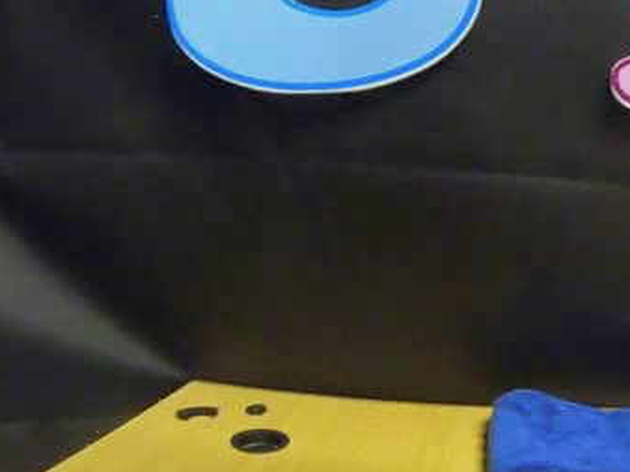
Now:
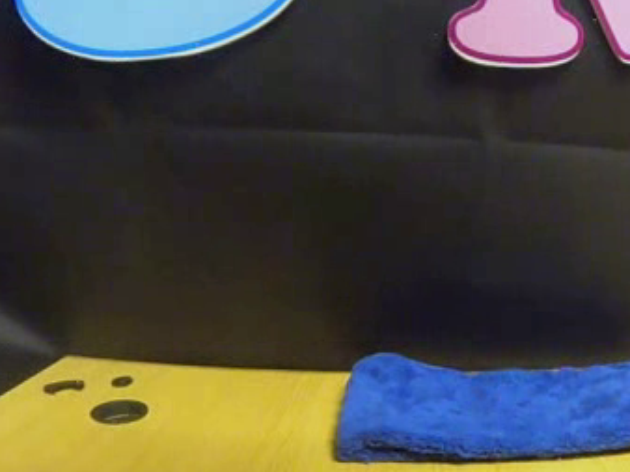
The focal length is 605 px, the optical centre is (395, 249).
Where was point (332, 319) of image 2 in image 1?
[474, 354]
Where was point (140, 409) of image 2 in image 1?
[280, 438]
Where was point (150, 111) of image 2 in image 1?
[311, 142]
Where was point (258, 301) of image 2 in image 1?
[406, 334]
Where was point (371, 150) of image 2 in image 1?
[533, 191]
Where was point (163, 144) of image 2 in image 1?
[322, 177]
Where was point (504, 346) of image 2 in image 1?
out of view
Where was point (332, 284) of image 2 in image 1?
[483, 320]
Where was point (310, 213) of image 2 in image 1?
[468, 251]
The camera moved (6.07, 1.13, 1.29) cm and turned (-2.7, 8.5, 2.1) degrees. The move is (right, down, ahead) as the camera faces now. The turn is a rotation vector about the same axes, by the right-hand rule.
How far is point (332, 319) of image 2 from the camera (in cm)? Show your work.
Same point in image 1: (474, 354)
Lens distortion: too large to triangulate
Depth by eye ≈ 59.0 cm
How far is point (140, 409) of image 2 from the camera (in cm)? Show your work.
Same point in image 1: (280, 438)
Lens distortion: too large to triangulate
Depth by eye ≈ 51.6 cm
